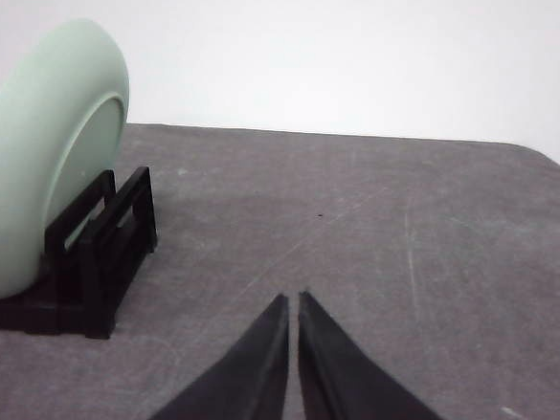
(1) how far is the pale green plate at pixel (50,149) from the surface at (556,81) in real life
Report lengths in inches.
Solution: 29.2 inches.
(2) Camera-to-pale green plate at pixel (50,149) range? Report lengths in inches.
Solution: 9.3 inches.
(3) How far away from the viewer does the surface at (11,77) sit? Report lengths in inches.
Solution: 8.6 inches.
(4) please estimate depth for the surface at (526,50)
Report lengths in inches.
Solution: 26.1 inches.
(5) distance the surface at (172,385) and the surface at (526,50)
Report lengths in inches.
Solution: 27.4 inches.
